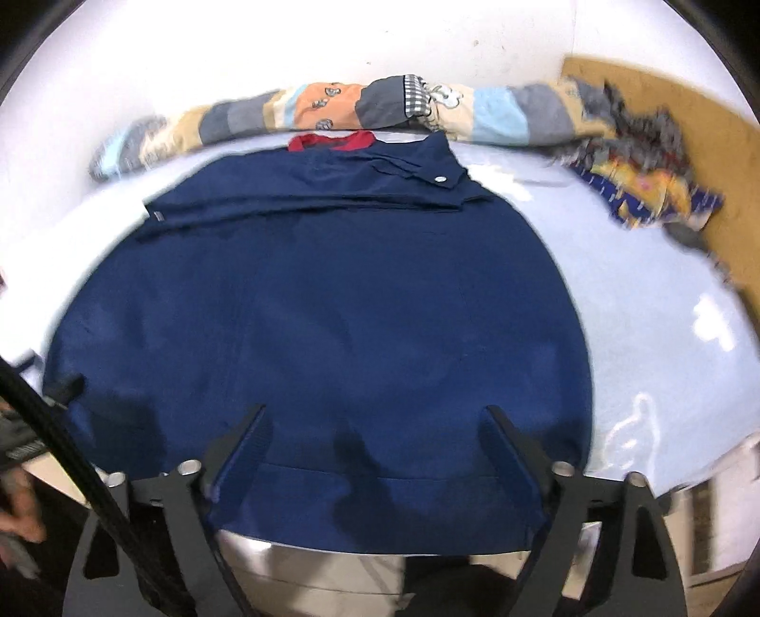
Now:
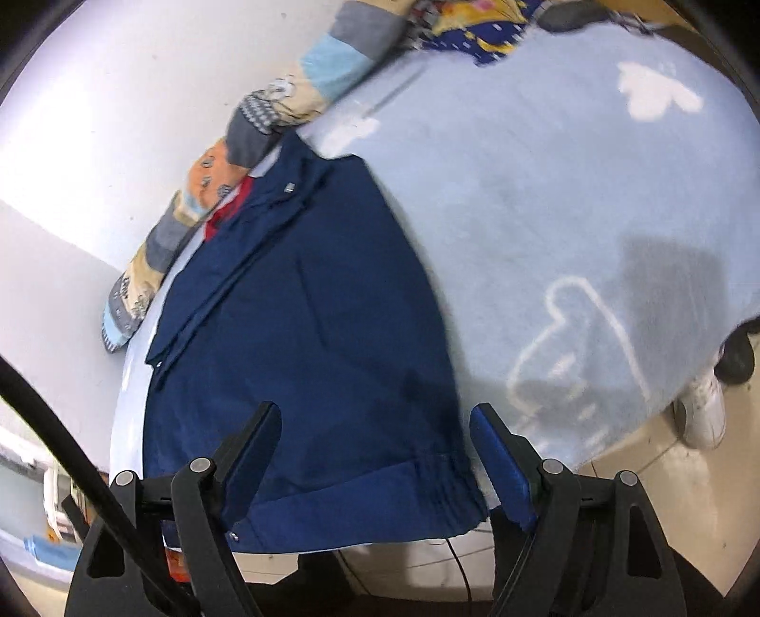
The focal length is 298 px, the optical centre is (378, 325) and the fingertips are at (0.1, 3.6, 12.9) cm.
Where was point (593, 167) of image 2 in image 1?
[666, 346]
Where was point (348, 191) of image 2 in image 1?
[510, 229]
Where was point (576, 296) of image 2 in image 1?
[645, 407]
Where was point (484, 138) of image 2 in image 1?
[614, 279]
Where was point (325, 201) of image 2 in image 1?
[483, 219]
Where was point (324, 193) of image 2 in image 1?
[480, 211]
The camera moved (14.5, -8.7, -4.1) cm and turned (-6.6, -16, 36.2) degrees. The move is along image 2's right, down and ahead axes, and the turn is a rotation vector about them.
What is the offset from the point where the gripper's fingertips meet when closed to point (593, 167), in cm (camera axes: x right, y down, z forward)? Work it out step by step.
Same point in image 1: (666, 346)
Lens distortion: too large to triangulate
Depth ≈ 14.9 cm
Right of the camera ≈ 15.5 cm
Down from the camera ≈ -11.4 cm
Offset = (right, down, depth) − fingertips = (15.5, -11.4, 14.9) − (0.1, 3.6, 12.9) = (15.4, -15.0, 2.0) cm
Would the fingertips close on that exact spot? no
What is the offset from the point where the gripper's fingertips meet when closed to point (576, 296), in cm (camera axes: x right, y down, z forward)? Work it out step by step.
Same point in image 1: (645, 407)
Lens distortion: too large to triangulate
Depth ≈ 13.6 cm
Right of the camera ≈ 10.9 cm
Down from the camera ≈ -1.6 cm
Offset = (right, down, depth) − fingertips = (10.9, -1.6, 13.6) − (0.1, 3.6, 12.9) = (10.8, -5.2, 0.7) cm
Would the fingertips close on that exact spot? no
